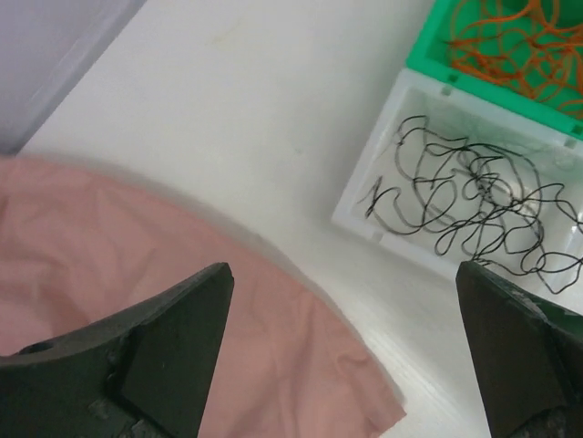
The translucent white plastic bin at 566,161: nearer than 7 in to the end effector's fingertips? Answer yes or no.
No

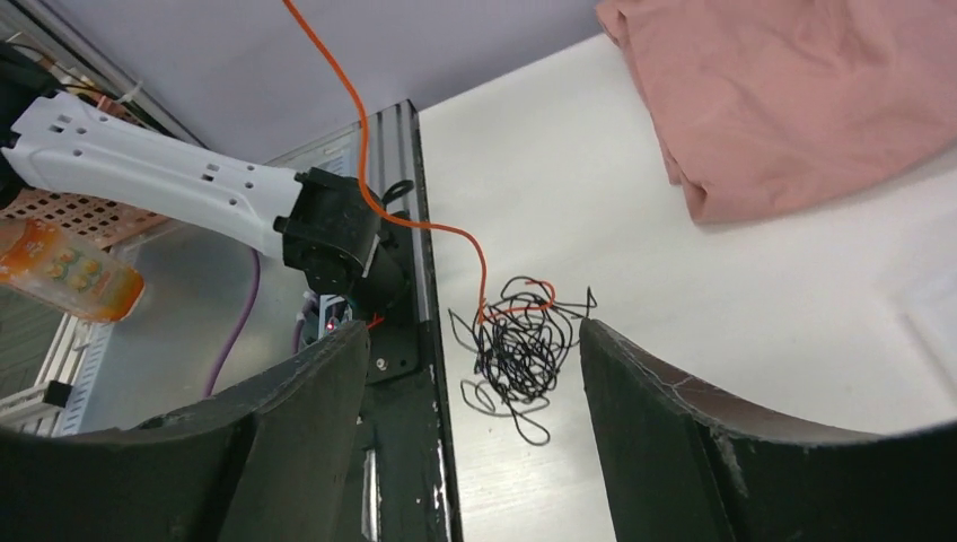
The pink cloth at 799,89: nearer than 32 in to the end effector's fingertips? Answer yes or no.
Yes

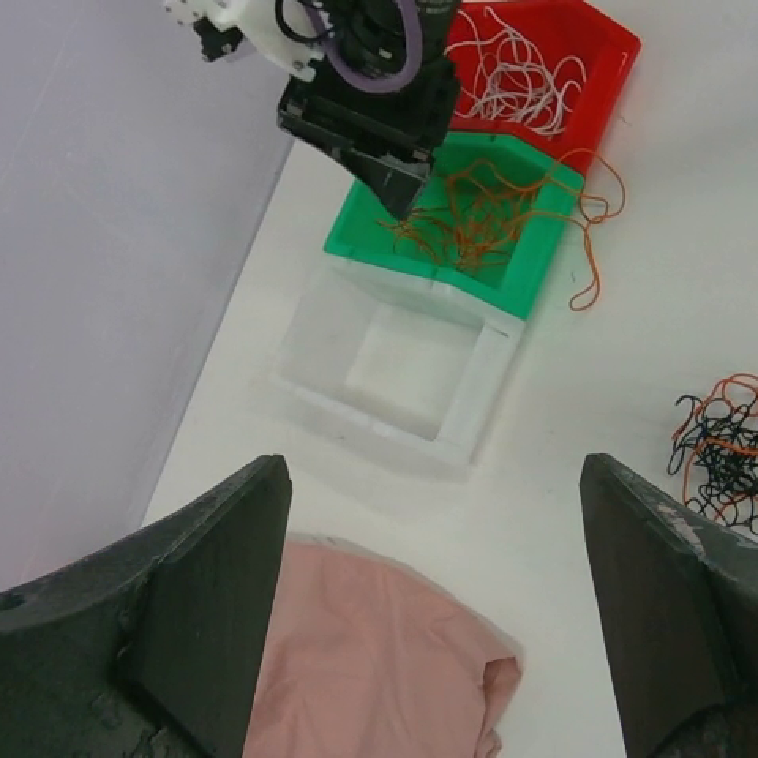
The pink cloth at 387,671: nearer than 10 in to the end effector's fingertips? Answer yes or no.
No

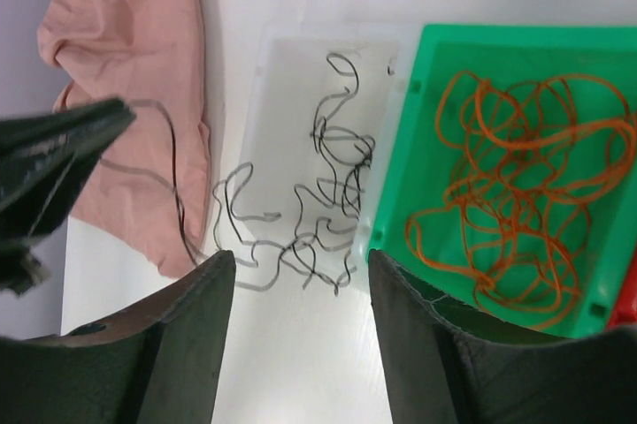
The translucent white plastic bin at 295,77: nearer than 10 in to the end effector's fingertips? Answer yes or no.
Yes

